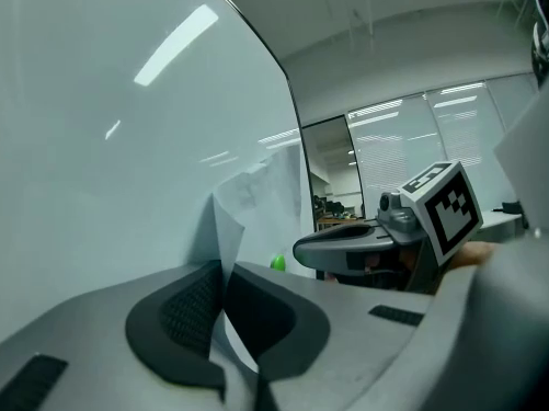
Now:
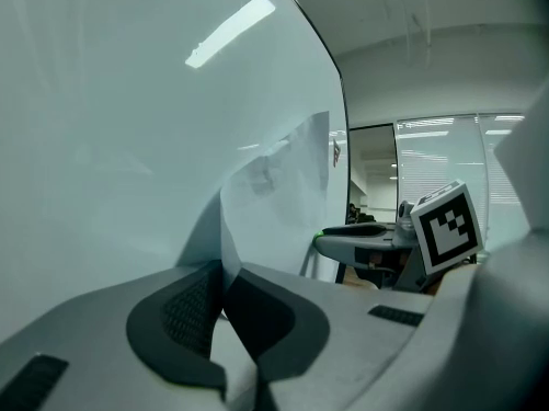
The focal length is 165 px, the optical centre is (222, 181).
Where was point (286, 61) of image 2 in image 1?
[210, 63]
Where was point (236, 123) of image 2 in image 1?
[108, 177]
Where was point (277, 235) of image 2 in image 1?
hidden
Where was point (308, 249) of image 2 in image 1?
hidden
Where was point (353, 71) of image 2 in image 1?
[300, 71]
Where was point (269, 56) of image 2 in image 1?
[178, 58]
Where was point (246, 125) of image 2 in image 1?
[130, 174]
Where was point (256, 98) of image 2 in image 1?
[151, 123]
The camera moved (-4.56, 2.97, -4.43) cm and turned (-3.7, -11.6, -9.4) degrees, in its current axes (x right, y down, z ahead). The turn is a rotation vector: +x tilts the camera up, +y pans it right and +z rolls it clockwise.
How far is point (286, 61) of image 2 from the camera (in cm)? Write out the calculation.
Same point in image 1: (210, 63)
Lens distortion: too large to triangulate
Estimated depth ~ 17.4 cm
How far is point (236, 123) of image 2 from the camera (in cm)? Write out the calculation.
Same point in image 1: (108, 177)
Lens distortion: too large to triangulate
Estimated depth ~ 11.8 cm
